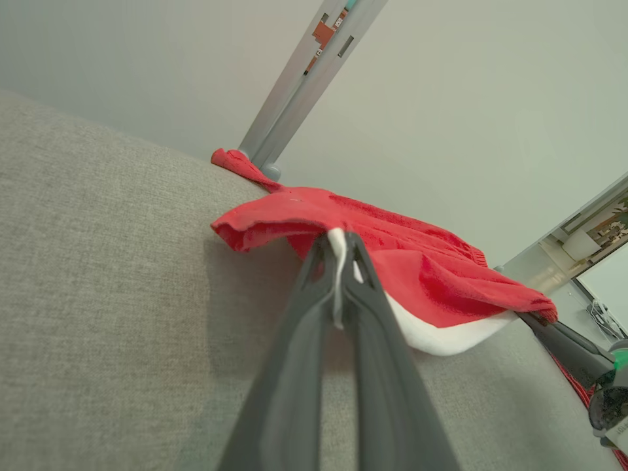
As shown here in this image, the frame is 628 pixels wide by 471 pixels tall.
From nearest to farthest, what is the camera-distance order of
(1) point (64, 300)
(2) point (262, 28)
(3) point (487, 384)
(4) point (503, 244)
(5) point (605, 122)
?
(1) point (64, 300), (3) point (487, 384), (2) point (262, 28), (5) point (605, 122), (4) point (503, 244)

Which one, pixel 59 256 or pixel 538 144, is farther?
pixel 538 144

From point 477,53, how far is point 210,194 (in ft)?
1.83

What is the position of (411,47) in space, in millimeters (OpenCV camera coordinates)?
(161, -312, 507)

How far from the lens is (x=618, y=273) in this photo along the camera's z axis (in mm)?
3027

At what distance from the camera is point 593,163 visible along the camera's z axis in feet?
2.69

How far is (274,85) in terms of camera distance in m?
0.51

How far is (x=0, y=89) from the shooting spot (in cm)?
19.2

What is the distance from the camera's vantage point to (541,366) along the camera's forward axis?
1.198 ft

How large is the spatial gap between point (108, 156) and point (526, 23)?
26.54 inches

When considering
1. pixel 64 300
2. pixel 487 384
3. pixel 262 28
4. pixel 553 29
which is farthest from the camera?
pixel 553 29

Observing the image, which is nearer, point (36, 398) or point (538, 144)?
point (36, 398)

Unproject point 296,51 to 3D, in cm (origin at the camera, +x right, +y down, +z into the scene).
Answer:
(-2.6, -28.2, 47.5)

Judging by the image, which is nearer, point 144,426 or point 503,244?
point 144,426

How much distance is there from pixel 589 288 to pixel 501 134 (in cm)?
364.6

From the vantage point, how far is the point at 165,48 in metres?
0.43

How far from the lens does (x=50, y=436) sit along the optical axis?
0.330 feet

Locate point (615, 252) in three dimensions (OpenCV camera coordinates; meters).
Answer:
(3.170, 0.180, 3.122)

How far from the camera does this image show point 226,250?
7.83 inches

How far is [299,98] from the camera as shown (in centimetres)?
53.1

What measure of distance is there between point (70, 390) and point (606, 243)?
4.88 metres

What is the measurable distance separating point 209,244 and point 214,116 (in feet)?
1.29

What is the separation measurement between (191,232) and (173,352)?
0.253ft
